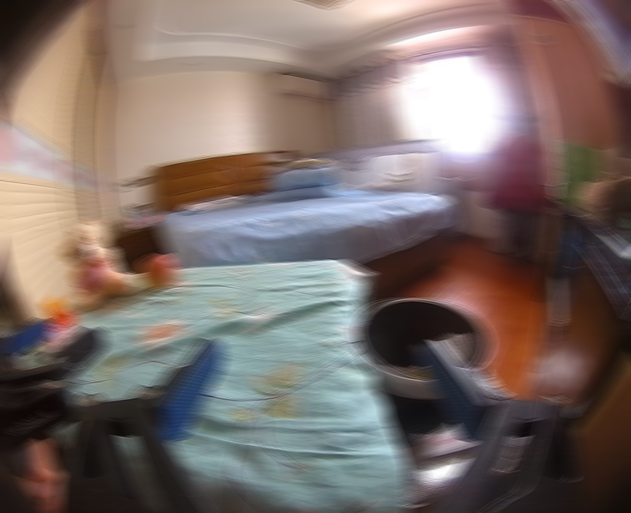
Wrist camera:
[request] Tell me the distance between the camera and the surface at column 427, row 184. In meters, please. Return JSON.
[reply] {"result_m": 1.76}
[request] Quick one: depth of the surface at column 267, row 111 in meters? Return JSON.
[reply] {"result_m": 2.61}
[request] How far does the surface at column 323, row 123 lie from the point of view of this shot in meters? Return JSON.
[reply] {"result_m": 3.16}
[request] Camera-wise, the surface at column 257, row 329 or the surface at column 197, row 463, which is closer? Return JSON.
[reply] {"result": "surface at column 197, row 463"}
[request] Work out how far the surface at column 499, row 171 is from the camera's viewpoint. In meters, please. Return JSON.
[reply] {"result_m": 1.55}
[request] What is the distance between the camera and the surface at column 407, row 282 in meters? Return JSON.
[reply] {"result_m": 1.48}
